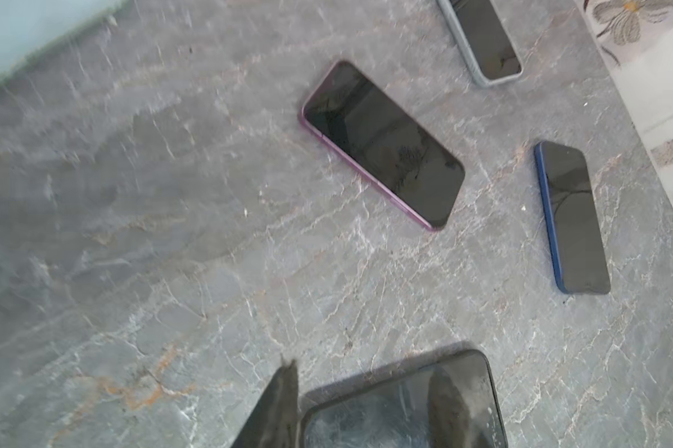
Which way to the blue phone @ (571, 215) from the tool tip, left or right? Right.
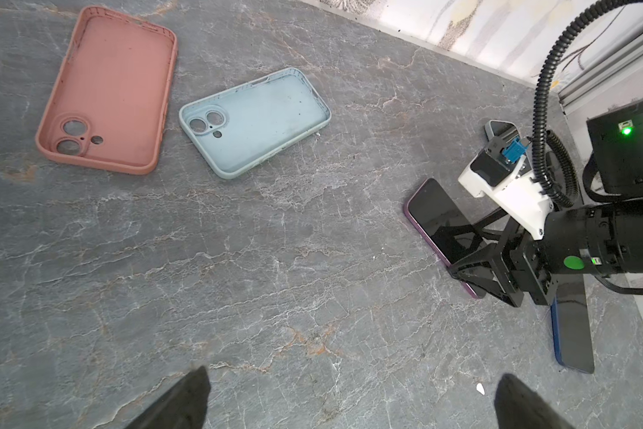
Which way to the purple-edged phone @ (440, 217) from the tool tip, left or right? Right.
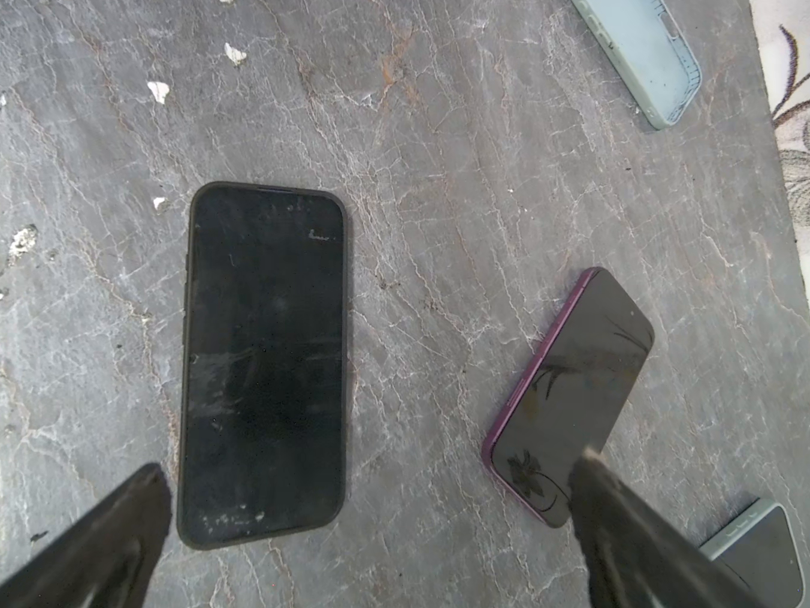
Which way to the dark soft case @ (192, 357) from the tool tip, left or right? Left.
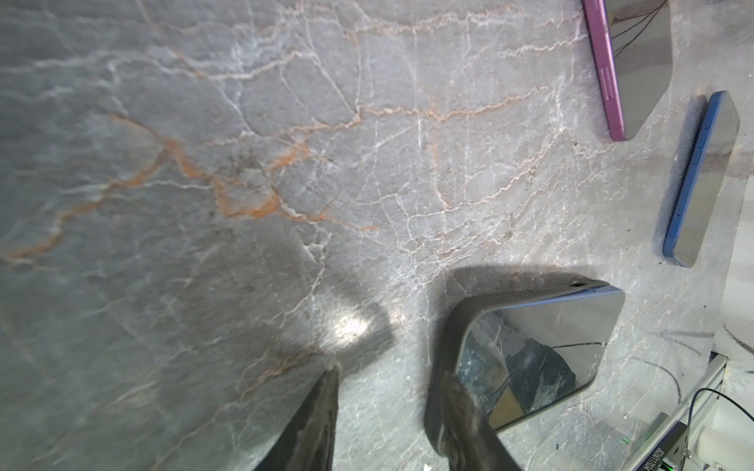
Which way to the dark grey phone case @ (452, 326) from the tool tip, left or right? Right.
